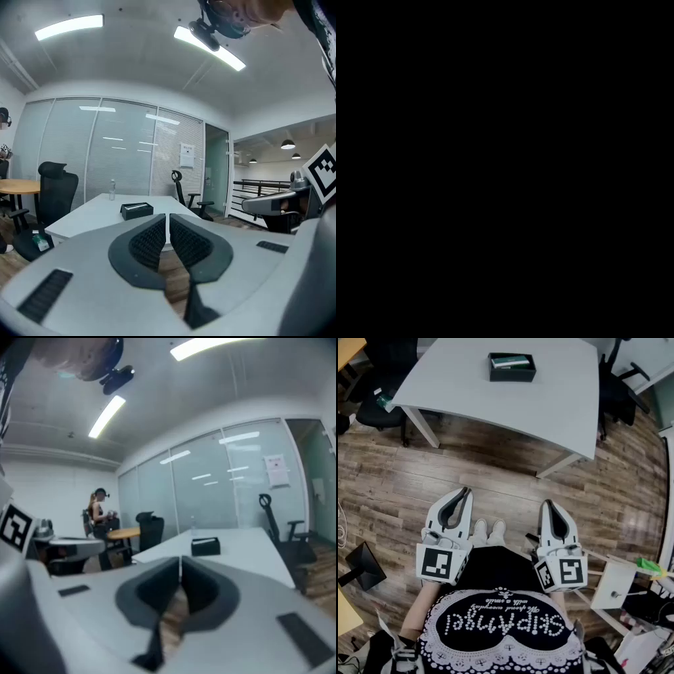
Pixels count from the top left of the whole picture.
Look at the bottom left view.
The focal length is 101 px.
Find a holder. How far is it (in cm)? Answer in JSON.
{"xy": [204, 547], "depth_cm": 65.2}
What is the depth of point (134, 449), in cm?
263.9
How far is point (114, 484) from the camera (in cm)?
321.0
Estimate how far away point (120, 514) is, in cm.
316.0
